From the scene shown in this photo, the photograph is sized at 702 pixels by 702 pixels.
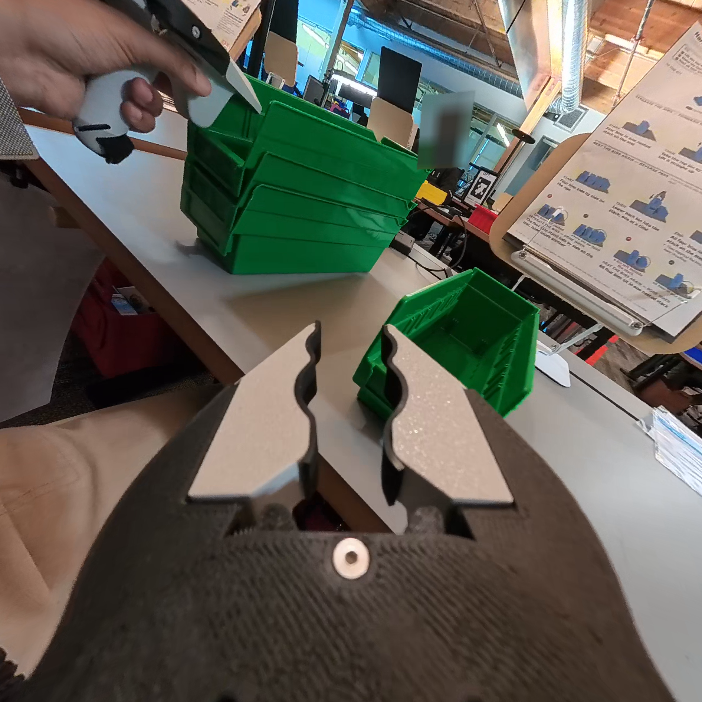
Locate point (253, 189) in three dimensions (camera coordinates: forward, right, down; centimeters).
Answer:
(26.9, -8.7, -14.5)

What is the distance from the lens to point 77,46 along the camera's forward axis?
0.191 meters

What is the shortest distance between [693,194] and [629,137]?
12.9 cm

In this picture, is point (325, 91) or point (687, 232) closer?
point (687, 232)

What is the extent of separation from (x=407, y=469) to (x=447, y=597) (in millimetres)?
26

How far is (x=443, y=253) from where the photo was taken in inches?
108.13

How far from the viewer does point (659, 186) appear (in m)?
0.447

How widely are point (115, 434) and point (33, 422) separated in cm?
69.9

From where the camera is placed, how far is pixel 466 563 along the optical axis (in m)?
0.049

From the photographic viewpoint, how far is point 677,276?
16.89 inches

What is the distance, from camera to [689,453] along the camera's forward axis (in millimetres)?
554

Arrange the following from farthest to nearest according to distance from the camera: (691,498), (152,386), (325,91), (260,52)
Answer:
(325,91)
(260,52)
(152,386)
(691,498)

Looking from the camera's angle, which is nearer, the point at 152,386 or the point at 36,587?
the point at 36,587

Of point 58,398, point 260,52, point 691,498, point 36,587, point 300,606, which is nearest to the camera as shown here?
point 300,606

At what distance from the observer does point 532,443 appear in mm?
342

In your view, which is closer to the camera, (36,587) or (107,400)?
(36,587)

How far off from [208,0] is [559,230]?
1189 mm

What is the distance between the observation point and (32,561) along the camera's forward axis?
0.549 feet

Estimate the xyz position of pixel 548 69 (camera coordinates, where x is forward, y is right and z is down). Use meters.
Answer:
(4.913, 3.258, -4.620)

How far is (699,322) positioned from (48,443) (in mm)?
751

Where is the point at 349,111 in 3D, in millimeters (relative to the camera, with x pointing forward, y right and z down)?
(3295, -16, -2634)

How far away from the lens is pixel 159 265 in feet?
0.939

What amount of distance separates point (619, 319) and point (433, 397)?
52.1 cm
